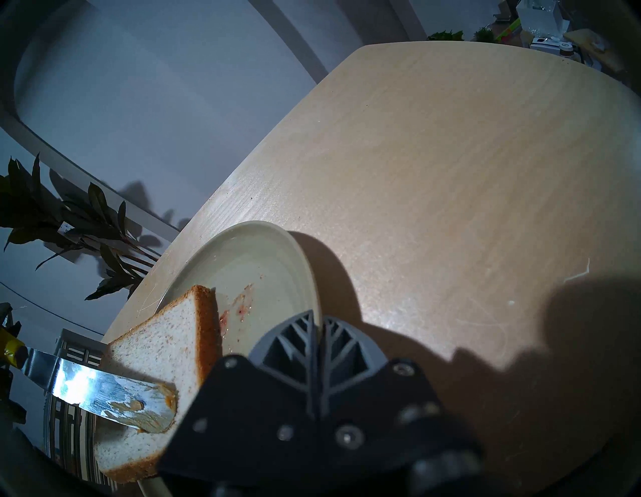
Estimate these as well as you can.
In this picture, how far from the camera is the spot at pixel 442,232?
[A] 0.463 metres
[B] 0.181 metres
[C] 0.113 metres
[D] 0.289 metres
[C]
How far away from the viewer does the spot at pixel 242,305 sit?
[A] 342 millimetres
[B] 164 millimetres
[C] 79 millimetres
[B]
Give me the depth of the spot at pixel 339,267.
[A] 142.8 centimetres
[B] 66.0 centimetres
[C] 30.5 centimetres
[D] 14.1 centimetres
[D]
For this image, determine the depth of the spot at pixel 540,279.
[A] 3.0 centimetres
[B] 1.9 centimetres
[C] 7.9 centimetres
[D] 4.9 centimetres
[C]
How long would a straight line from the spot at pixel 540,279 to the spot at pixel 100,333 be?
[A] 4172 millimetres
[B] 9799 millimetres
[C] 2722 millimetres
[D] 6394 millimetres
[C]
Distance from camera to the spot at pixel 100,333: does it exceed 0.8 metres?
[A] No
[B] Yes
[B]
